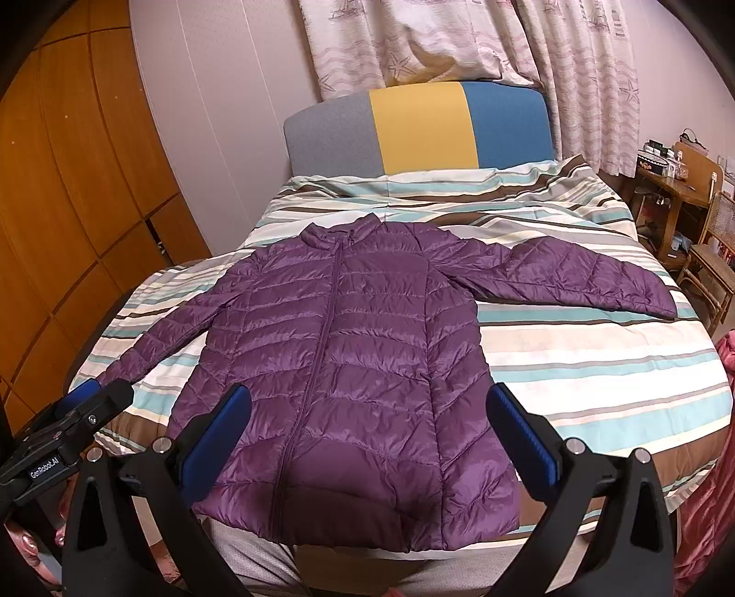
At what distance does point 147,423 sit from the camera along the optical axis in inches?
13.24

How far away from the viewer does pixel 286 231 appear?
774 mm

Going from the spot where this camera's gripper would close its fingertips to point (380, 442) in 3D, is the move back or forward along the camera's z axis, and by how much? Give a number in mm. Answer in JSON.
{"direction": "forward", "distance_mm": 131}

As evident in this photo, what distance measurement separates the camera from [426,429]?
272mm

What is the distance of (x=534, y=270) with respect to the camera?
1.329 ft

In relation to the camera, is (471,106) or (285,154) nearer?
(471,106)

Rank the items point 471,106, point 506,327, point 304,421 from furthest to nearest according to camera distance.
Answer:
point 471,106 > point 506,327 > point 304,421

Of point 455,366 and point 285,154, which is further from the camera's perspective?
point 285,154

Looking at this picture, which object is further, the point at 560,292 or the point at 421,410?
the point at 560,292

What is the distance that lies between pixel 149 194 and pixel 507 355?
1.836 meters

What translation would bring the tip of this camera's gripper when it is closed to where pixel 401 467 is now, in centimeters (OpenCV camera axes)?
(3.2, 11.4, 10.9)

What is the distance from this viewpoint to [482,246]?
49.6cm

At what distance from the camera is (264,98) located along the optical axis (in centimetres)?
108.8

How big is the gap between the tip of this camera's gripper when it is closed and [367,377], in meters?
0.209

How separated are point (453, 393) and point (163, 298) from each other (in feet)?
2.529

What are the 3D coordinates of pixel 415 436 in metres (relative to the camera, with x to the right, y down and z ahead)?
(0.050, 0.130, 0.266)

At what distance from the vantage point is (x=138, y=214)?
1130 mm

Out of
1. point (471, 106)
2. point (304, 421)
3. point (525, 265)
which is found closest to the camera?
point (304, 421)

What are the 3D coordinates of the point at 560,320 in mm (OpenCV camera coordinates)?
(291, 18, 355)

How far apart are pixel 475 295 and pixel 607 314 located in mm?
237

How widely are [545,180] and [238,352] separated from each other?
1.116m

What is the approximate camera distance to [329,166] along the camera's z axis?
104.4cm

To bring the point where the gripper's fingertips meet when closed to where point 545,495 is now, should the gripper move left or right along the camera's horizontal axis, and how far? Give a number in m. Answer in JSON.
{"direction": "right", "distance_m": 0.050}

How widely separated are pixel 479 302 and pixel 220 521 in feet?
1.502

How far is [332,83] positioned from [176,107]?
994mm

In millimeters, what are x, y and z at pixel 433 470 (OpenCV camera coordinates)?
(64, 154, 233)

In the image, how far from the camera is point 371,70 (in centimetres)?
92.1
